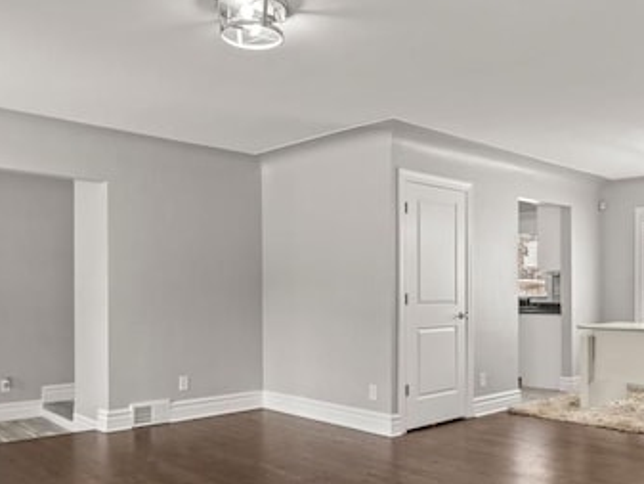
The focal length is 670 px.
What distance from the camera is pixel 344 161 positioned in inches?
224

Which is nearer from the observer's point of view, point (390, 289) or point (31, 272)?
point (390, 289)

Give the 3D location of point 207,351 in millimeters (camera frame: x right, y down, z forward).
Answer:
(-1015, 983, 6022)

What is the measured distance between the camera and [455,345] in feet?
18.8

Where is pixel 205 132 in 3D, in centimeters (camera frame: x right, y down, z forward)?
(-93, -87, 556)

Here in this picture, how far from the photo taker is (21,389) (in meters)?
6.21

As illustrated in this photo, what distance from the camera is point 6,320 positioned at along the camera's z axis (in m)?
6.18

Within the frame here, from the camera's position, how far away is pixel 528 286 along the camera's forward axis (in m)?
8.18

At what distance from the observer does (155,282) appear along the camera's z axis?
5738mm

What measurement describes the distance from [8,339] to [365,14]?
184 inches

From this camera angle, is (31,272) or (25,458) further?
(31,272)

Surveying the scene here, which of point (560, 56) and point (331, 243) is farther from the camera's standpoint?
point (331, 243)

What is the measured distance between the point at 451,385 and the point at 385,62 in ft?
9.97

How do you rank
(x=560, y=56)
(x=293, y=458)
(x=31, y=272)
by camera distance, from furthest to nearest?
(x=31, y=272)
(x=293, y=458)
(x=560, y=56)

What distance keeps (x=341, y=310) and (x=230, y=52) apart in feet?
8.52

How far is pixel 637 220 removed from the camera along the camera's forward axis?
24.1 feet

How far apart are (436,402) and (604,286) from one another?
327cm

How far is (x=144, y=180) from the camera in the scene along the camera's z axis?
5.74 m

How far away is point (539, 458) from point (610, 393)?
1.85 metres

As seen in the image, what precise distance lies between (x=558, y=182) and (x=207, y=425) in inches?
173

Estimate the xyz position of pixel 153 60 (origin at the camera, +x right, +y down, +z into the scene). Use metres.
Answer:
(-0.91, -0.99, 3.82)

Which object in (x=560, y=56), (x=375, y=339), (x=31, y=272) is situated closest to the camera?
(x=560, y=56)

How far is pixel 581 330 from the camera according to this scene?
19.2ft
